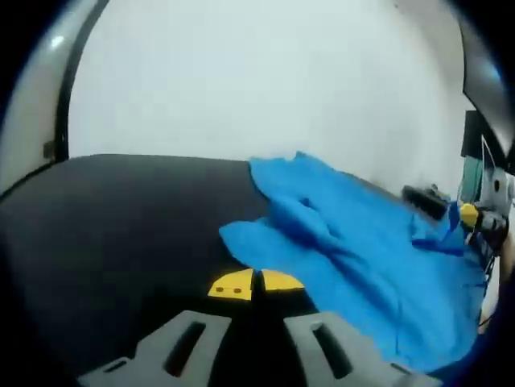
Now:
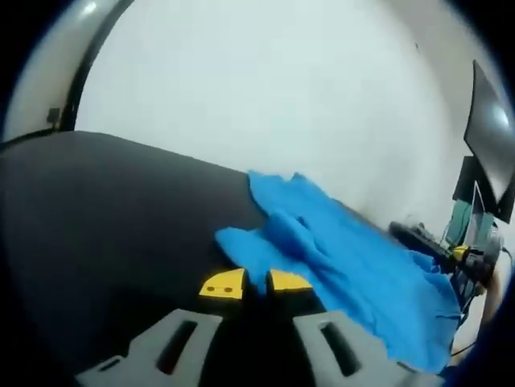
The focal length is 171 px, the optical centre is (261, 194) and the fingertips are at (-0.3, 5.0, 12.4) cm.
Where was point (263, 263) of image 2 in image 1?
[271, 255]
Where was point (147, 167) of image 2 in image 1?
[144, 177]
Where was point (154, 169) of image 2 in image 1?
[150, 178]
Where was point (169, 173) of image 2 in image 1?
[166, 179]
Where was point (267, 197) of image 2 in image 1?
[271, 183]
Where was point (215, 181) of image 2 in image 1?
[213, 177]
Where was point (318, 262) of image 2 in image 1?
[330, 247]
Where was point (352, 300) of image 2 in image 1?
[372, 285]
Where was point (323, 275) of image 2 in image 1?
[338, 260]
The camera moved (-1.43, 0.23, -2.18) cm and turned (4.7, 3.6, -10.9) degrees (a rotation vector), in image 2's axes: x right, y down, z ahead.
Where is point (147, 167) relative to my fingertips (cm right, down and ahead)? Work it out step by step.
Match in image 1: (144, 177)
Lens distortion: too large to triangulate
Estimated depth ≈ 26.2 cm
Right of the camera ≈ -21.0 cm
Down from the camera ≈ -5.0 cm
Offset = (right, down, depth) − fingertips = (-21.0, -5.0, 26.2) − (-0.3, 5.0, 12.4) = (-20.7, -10.0, 13.8) cm
Between the fingers? no
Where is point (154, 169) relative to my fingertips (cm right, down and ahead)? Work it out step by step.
Match in image 1: (150, 178)
Lens distortion: too large to triangulate
Estimated depth ≈ 26.5 cm
Right of the camera ≈ -19.6 cm
Down from the camera ≈ -4.5 cm
Offset = (right, down, depth) − fingertips = (-19.6, -4.5, 26.5) − (-0.3, 5.0, 12.4) = (-19.3, -9.5, 14.1) cm
Between the fingers? no
